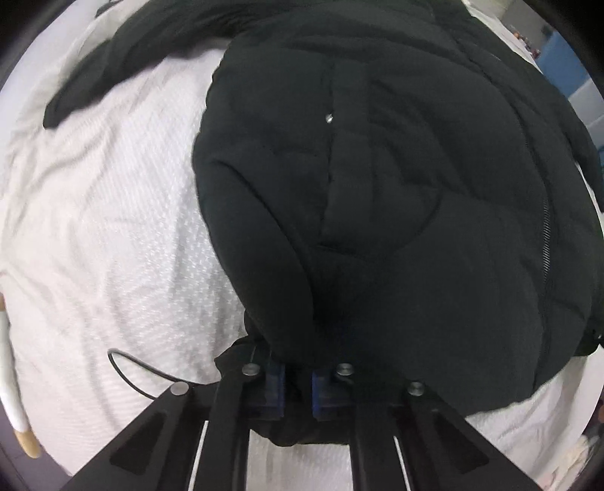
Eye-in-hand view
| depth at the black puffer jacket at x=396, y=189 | 12.3 cm |
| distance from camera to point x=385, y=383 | 7.2 cm |
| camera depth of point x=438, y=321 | 11.8 cm |
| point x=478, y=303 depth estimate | 11.8 cm |
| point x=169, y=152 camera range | 15.4 cm |
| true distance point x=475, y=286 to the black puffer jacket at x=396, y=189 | 8.2 cm |
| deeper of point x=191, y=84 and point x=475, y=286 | Point x=191, y=84 |
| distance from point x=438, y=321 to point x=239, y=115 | 17.3 cm |
